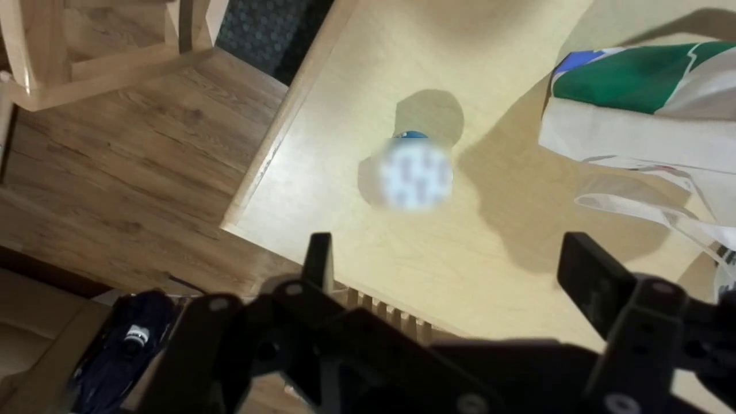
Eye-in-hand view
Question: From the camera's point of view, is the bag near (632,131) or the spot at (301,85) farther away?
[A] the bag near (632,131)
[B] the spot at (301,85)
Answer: B

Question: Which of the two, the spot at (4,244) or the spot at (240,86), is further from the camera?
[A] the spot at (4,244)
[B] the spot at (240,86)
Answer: A

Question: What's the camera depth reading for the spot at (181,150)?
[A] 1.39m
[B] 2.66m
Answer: A

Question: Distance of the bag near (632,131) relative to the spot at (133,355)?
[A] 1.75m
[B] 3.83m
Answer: A

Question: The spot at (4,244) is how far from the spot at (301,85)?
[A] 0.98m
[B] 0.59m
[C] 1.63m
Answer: C

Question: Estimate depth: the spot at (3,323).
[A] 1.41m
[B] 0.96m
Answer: A

